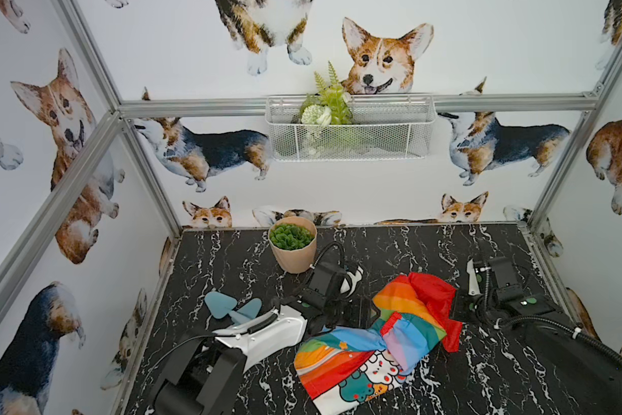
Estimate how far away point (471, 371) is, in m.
0.93
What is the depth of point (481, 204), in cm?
123.8
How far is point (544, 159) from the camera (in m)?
1.10
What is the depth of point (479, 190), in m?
1.19
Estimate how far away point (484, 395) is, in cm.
88.6
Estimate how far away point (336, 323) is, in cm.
80.1
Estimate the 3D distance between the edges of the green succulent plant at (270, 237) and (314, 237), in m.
0.12
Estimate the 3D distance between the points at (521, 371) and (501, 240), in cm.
44.1
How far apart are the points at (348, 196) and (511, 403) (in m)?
0.74
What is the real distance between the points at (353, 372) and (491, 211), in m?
0.74
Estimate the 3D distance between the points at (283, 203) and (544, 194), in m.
0.82
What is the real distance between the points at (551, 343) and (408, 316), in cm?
42.2
